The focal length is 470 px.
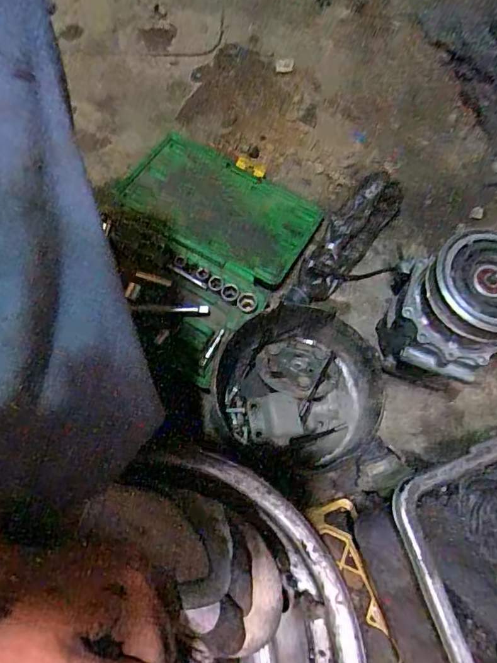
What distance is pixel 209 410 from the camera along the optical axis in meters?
0.568

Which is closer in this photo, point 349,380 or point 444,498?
point 444,498

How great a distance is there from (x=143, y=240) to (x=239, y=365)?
0.208 m

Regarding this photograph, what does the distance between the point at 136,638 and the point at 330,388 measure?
35.5cm

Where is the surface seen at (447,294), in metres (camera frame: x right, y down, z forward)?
(0.189, -0.036, 0.442)

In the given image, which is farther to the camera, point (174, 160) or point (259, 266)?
point (174, 160)

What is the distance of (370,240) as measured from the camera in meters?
0.643

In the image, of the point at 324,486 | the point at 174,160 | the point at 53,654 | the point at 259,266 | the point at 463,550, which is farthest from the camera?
the point at 174,160

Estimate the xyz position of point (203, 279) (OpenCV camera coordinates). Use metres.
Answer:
(-0.060, -0.069, 0.612)

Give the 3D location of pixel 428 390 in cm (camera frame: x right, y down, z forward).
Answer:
(23.0, 7.6, 59.5)

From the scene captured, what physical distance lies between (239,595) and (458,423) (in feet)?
1.205

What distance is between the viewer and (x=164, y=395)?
0.566 metres

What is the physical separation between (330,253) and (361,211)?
7.4 centimetres

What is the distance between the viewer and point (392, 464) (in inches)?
20.22

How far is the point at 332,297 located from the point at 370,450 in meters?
0.215

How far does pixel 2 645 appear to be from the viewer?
0.734ft

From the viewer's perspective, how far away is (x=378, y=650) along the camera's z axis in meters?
0.502

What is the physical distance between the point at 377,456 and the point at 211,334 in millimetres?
248

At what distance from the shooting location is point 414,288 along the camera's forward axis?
0.508 metres

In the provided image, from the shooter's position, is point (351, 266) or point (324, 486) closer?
point (324, 486)

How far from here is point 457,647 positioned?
330mm

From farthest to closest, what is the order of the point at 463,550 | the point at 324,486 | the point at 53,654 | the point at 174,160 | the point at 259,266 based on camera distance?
1. the point at 174,160
2. the point at 259,266
3. the point at 324,486
4. the point at 463,550
5. the point at 53,654

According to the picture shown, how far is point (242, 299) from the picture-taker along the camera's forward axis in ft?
2.001
